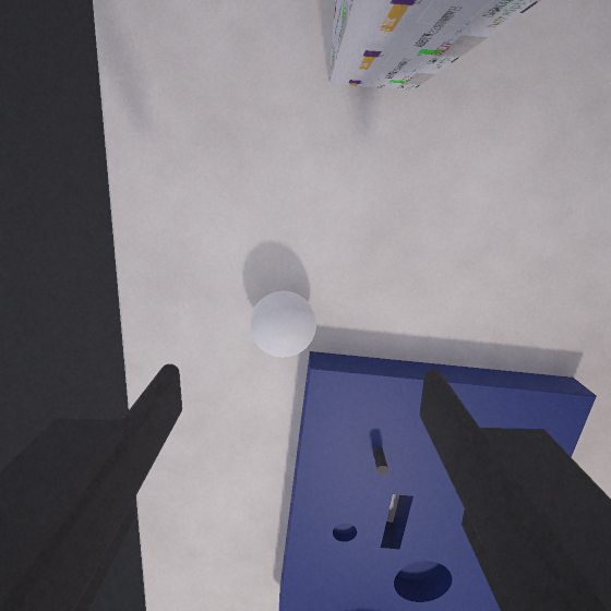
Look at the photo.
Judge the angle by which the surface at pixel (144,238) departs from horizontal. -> 0 degrees
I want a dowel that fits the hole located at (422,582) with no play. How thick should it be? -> 1.7 inches
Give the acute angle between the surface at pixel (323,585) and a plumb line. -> 90 degrees
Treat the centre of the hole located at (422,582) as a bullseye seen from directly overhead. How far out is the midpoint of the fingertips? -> 9.0 inches
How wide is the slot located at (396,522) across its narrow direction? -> 0.6 inches
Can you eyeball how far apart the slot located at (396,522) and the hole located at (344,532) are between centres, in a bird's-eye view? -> 1.4 inches
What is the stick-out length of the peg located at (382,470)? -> 0.7 inches
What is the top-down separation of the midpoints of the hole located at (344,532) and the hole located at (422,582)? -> 3.0 inches
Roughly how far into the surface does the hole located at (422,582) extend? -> 0.7 inches
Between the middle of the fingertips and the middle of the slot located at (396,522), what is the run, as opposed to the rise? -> 6.5 inches
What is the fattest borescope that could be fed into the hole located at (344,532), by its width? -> 0.7 inches
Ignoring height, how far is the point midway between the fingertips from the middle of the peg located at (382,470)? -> 4.1 inches
